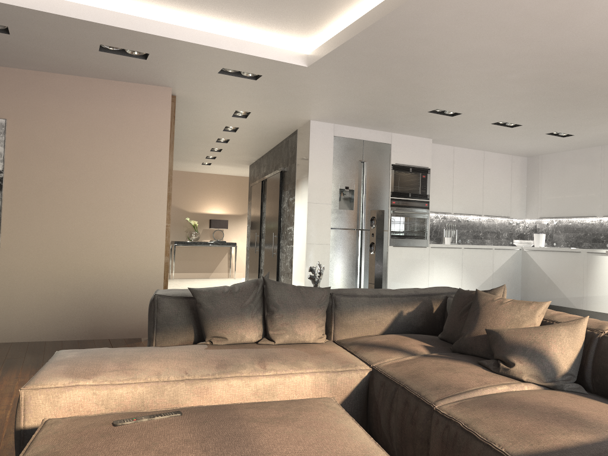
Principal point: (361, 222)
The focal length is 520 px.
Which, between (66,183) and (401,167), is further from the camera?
(401,167)

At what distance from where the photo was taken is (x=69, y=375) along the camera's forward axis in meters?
2.27

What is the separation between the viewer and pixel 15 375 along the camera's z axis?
3670mm

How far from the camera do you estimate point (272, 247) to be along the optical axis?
789 cm

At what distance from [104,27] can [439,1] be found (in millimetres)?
2388

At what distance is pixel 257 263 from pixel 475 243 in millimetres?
3821

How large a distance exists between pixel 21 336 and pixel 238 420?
13.6ft

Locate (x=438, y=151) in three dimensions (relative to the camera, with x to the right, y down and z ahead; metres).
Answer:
(1.16, -1.07, 7.83)

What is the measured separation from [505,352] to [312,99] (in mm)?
3860

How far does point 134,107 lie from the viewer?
5.14 m

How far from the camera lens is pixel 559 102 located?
5.35m

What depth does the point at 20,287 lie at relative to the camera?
4.77 meters

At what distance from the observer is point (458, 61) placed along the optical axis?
4.24 metres

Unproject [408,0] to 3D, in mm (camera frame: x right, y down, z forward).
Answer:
(291, -1358, 3195)

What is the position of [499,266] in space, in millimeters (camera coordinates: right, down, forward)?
(2136, 682, 8078)

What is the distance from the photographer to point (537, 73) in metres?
4.48

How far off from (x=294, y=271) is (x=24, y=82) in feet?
11.9

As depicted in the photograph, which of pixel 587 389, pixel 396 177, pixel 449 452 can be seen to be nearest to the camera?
pixel 449 452

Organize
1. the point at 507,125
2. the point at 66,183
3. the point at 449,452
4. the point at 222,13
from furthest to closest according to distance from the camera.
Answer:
the point at 507,125
the point at 66,183
the point at 222,13
the point at 449,452

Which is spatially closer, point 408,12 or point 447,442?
point 447,442

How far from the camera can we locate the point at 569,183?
8.01 metres

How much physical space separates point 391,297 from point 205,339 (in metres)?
1.24
